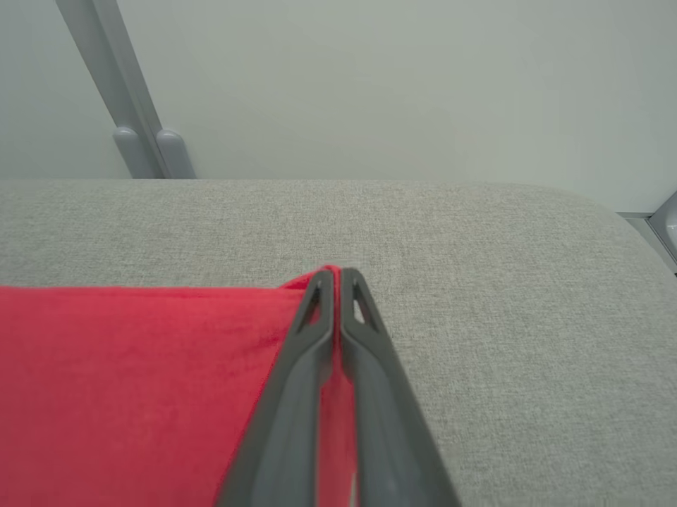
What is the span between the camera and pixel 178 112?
0.50 meters

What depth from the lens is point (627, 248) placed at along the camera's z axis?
10.73 inches

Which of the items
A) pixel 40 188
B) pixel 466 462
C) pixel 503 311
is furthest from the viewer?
pixel 40 188

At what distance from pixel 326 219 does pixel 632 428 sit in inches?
8.24

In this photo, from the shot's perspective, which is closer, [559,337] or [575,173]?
[559,337]

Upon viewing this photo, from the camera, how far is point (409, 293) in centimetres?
21.3

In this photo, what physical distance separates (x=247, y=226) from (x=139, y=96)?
383mm

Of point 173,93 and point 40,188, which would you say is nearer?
point 40,188

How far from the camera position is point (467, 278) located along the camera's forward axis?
226mm

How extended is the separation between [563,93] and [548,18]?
11.8cm

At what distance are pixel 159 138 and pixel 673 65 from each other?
75.0 centimetres

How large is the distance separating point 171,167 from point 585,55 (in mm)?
632

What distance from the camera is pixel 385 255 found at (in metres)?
0.23

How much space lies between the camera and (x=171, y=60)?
43.9 centimetres

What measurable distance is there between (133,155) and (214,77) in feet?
0.69

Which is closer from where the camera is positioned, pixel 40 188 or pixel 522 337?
pixel 522 337

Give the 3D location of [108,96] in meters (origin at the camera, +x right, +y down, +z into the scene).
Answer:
(-0.330, -0.227, 0.479)

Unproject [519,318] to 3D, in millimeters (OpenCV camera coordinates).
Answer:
(108, 39, 211)

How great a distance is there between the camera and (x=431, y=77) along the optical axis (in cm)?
47.5

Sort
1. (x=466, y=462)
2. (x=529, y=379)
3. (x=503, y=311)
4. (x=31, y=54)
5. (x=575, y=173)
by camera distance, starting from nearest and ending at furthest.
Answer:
(x=466, y=462) → (x=529, y=379) → (x=503, y=311) → (x=31, y=54) → (x=575, y=173)

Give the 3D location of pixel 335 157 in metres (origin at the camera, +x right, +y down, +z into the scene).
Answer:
(-0.005, -0.157, 0.571)

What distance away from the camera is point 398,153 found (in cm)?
57.1

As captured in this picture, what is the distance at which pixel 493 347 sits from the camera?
196 mm
